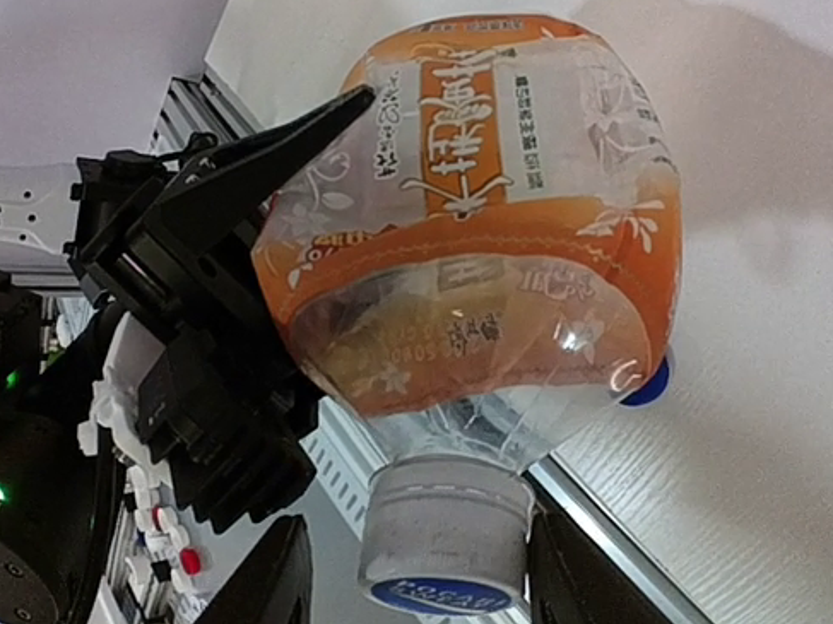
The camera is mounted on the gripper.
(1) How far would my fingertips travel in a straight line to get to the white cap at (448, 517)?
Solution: about 0.010 metres
